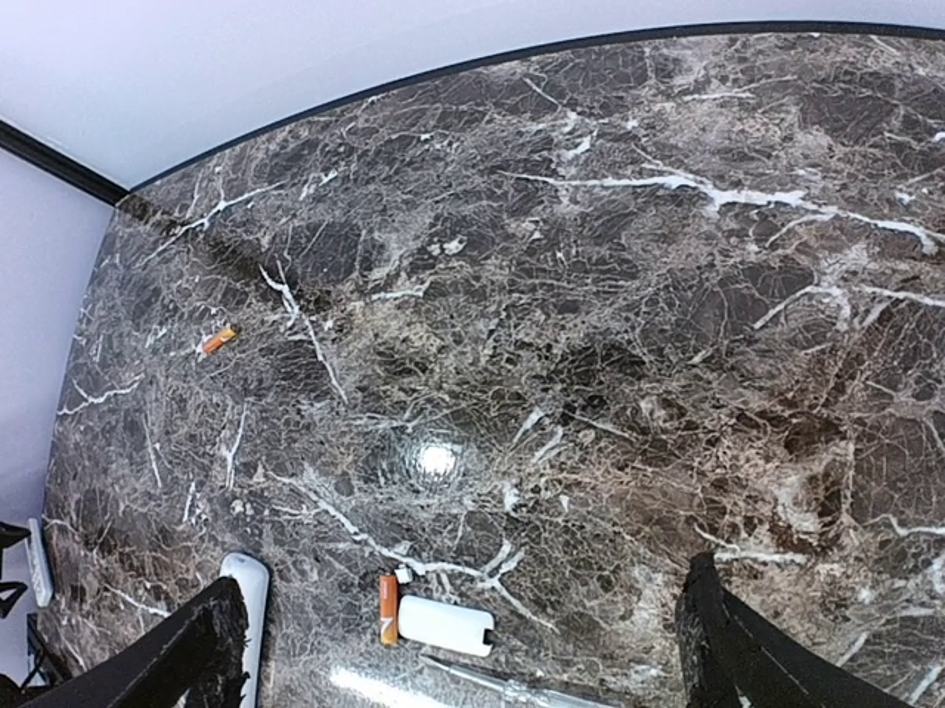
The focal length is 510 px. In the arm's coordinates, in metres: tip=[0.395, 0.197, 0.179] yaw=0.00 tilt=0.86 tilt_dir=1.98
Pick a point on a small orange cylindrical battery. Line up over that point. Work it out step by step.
Small orange cylindrical battery: pixel (389, 581)
Going straight down, the gripper lands at: (602, 551)
Error right in the image ~ -0.124 m
Error up in the image ~ -0.019 m
Image right, in the arm's axes = (cos(yaw), sin(yaw)) = (cos(0.00), sin(0.00)) = (1.000, 0.000)
Image up, in the arm's axes = (-sin(yaw), cos(yaw)) = (0.000, 1.000)
Move = error right * image right + error up * image up = -0.124 * (1.000, 0.000) + (-0.019) * (0.000, 1.000) = (-0.124, -0.019) m
New position = tip + move = (0.395, 0.197) + (-0.124, -0.019) = (0.271, 0.178) m
Length of the move = sqrt((-0.124)**2 + (-0.019)**2) = 0.125 m
Lined up before moving (within 0.02 m)? 0.125 >= 0.02, so no
